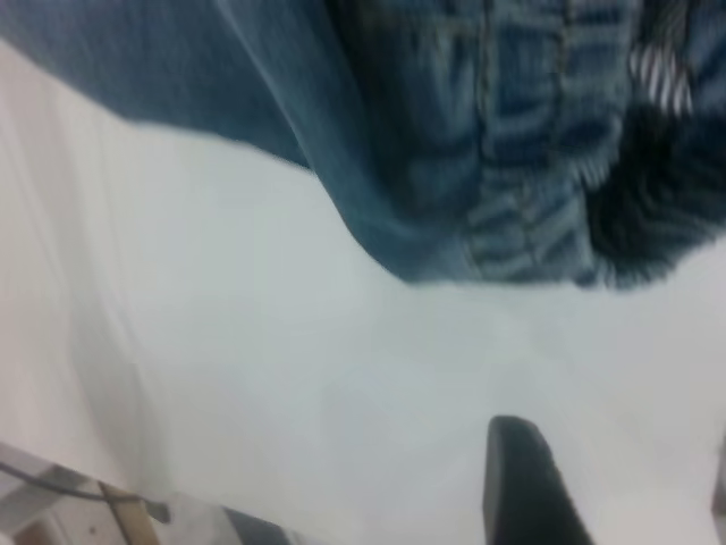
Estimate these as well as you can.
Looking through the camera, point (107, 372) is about 519 millimeters away.
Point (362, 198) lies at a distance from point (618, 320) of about 95 millimeters.
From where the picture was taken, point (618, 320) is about 230 millimeters away.
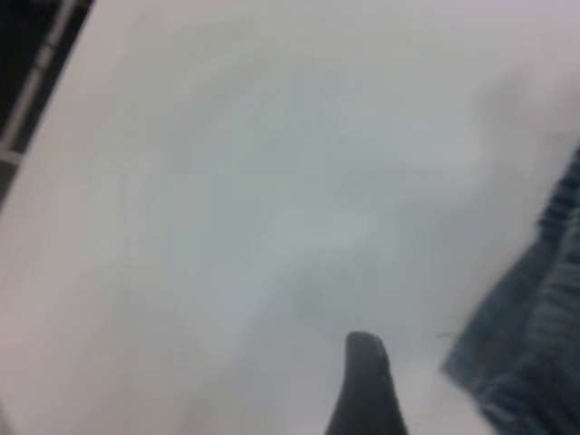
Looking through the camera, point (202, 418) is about 363 millimeters away.
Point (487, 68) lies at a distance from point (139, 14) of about 365 millimeters.
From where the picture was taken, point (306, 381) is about 319 millimeters away.
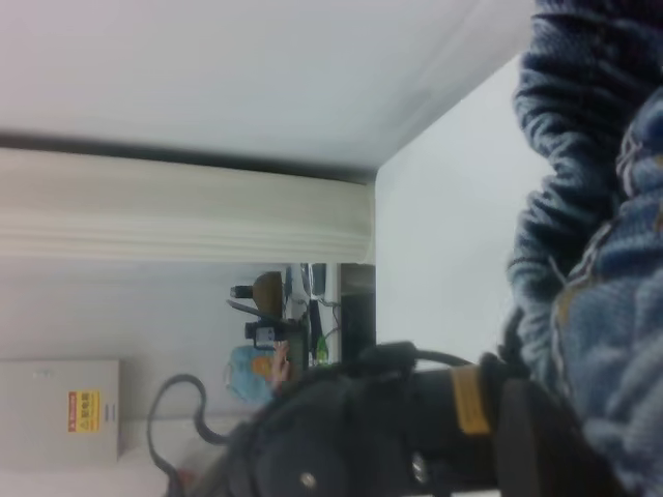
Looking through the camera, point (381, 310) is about 951 millimeters away.
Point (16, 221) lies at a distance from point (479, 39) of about 688 millimeters.
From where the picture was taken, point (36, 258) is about 978 millimeters away.
